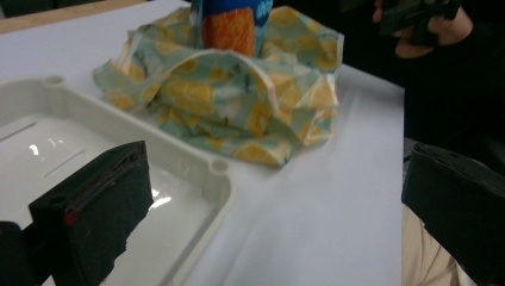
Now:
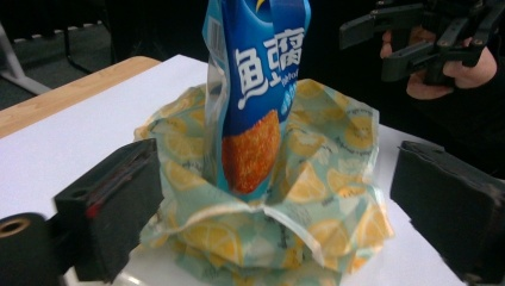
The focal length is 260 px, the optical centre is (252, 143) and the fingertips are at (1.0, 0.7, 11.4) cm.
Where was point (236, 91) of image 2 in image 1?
out of view
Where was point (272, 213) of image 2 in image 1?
[237, 56]
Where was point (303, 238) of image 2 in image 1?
[261, 77]
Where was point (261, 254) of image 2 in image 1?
[228, 96]
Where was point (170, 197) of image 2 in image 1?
[157, 63]
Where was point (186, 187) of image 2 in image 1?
[170, 52]
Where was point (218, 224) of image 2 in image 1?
[195, 78]
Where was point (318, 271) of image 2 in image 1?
[278, 137]
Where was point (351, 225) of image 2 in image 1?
[303, 88]
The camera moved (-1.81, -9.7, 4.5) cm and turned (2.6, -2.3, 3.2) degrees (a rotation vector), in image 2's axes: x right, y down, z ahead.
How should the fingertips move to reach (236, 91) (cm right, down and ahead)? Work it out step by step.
In image 1: out of view, so can't triangulate
Depth ≈ 17.6 cm
Right of the camera = (x − centre x) × depth ÷ focal length = (236 − 252) × 17.6 ÷ 260 = -1.1 cm
Down from the camera = (y − centre y) × depth ÷ focal length = (91 − 143) × 17.6 ÷ 260 = -3.5 cm
Offset = (right, down, depth) − fingertips = (-1.1, -3.5, 17.6) − (1.0, 0.7, 11.4) = (-2.1, -4.2, 6.2) cm
Between the fingers? no
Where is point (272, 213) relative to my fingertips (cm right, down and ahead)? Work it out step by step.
In image 1: (237, 56)
Lens distortion: small
With the camera's turn undone = (237, 56) rotated by (-2.6, 2.3, -3.2) degrees = (243, 70)
Shift in y = 70 − 213 = -143 px
Pixels from centre = 70 − 143 = -73 px
Depth = (focal length × move down − pixels from centre × move ahead) ÷ shift = (260 × (-9.7) − (-73) × 4.5) ÷ (-143) = (-2522 − (-328.5)) ÷ (-143) = -2193.5 ÷ (-143) = 15.3 cm
Right of the camera = (x − centre x) × depth ÷ focal length = (272 − 252) × 15.3 ÷ 260 = 1.2 cm
Down from the camera = (y − centre y) × depth ÷ focal length = (213 − 143) × 15.3 ÷ 260 = 4.1 cm
Offset = (right, down, depth) − fingertips = (1.2, 4.1, 15.3) − (1.0, 0.7, 11.4) = (0.2, 3.4, 3.9) cm
Between the fingers? no
